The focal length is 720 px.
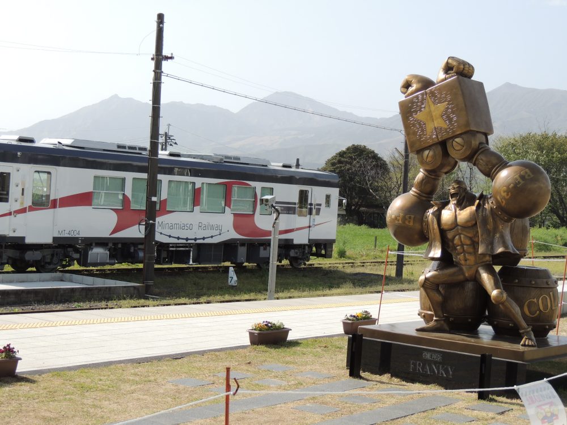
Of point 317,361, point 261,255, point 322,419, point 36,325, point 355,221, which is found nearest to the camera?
point 322,419

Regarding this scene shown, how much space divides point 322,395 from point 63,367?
314cm

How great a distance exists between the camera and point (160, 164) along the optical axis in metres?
19.7

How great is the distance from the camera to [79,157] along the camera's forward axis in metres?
18.2

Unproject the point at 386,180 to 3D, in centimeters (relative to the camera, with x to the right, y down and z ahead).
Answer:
(775, -241, 5400)

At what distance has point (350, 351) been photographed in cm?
881

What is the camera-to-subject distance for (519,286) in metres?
8.21

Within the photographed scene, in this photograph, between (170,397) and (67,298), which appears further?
(67,298)

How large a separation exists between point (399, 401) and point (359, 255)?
23307 mm

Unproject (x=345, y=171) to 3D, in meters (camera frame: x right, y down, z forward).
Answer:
(4.87, -3.21, 56.78)

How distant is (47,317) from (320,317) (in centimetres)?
498

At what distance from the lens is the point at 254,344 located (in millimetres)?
10336

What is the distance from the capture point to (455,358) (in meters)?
7.96

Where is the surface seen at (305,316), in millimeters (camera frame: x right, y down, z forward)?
(420, 2004, 13812)

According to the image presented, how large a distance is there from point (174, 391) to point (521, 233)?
4318 millimetres

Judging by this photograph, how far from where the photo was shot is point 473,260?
821 cm

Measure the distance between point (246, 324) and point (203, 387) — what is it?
15.7 feet

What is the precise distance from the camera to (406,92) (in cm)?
919

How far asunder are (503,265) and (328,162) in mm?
52319

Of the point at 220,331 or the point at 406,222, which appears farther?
the point at 220,331

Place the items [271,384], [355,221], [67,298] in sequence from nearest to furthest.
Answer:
[271,384], [67,298], [355,221]

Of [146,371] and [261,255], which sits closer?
[146,371]

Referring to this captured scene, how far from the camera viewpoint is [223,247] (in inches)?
859
